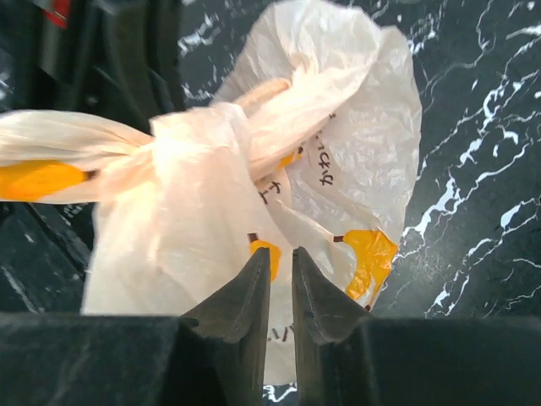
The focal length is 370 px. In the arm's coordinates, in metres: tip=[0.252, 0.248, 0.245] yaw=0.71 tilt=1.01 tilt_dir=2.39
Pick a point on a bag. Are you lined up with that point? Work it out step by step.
Bag: pixel (210, 175)
Spot straight below the gripper: (315, 252)
Offset right in the picture ≈ -0.029 m
Offset up in the picture ≈ 0.033 m
Picture right, in the arm's axes = (cos(yaw), sin(yaw)) = (cos(0.71), sin(0.71)) = (0.758, 0.652)
Picture up, in the arm's axes = (-sin(yaw), cos(yaw)) = (-0.652, 0.758)
Move = offset right × picture right + offset up × picture up = -0.029 × (0.758, 0.652) + 0.033 × (-0.652, 0.758) = (-0.043, 0.006) m
Target = tip + move = (0.252, 0.248) + (-0.043, 0.006) = (0.209, 0.254) m
Length of the move = √((-0.043)² + 0.006²) = 0.043 m
Lined up (within 0.02 m)? 0.043 ≥ 0.02, so no
